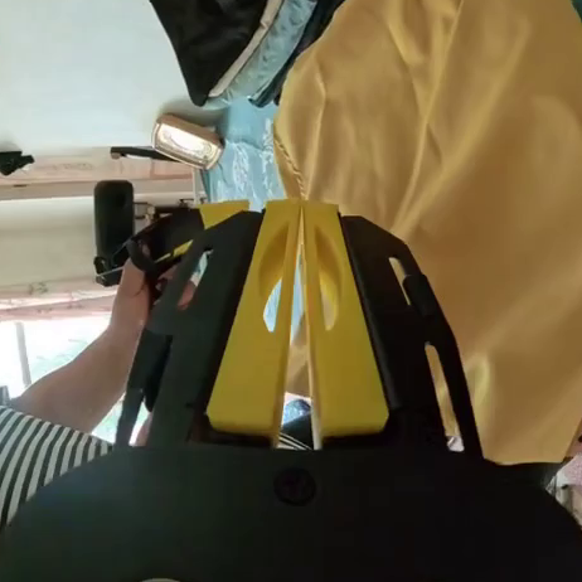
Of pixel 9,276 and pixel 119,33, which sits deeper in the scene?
pixel 9,276
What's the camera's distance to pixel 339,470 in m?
about 0.054 m
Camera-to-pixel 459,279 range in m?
about 0.257 m
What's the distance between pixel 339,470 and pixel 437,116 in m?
about 0.265 m
